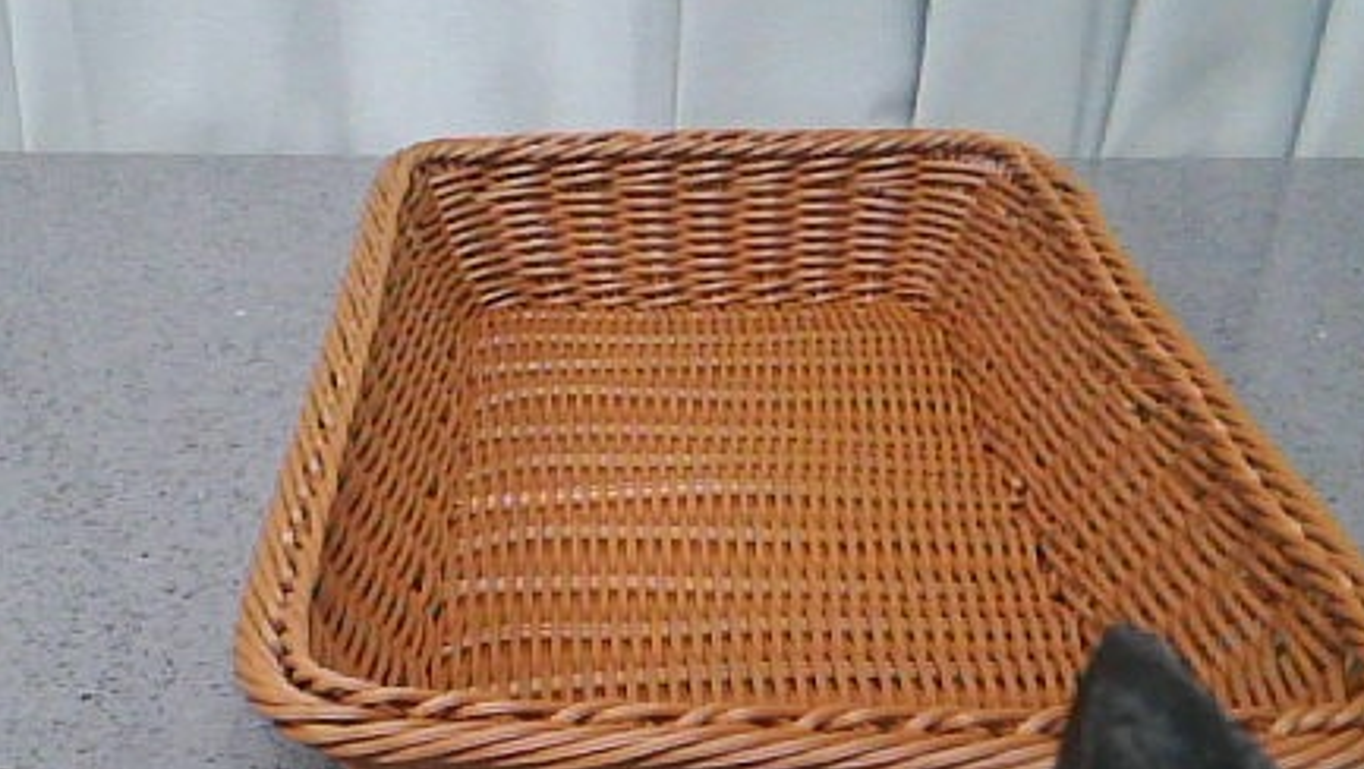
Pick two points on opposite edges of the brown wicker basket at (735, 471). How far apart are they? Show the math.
Actual size ≈ 24.2 cm
Opposite edges: (272, 508), (1308, 488)
Apparent size = sqrt((1308 - 272)^2 + (508 - 488)^2) = 1036 px
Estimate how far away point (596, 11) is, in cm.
73.0
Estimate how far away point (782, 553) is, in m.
0.440
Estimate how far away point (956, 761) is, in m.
0.286
